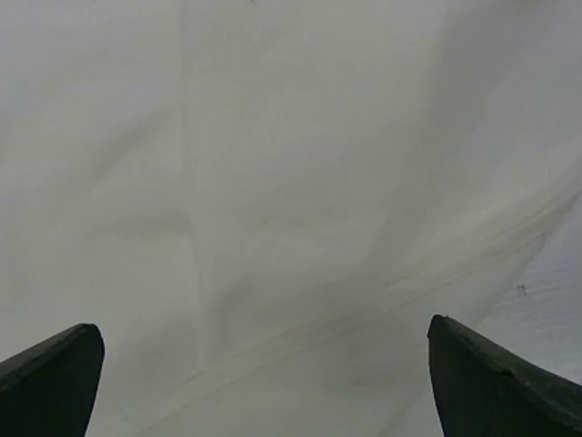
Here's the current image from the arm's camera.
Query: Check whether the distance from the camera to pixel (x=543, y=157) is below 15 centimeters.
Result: no
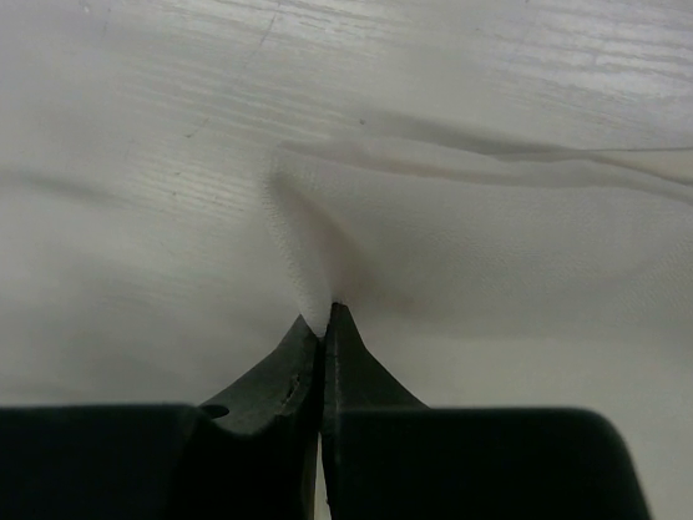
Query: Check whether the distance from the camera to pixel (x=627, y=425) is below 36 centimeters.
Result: yes
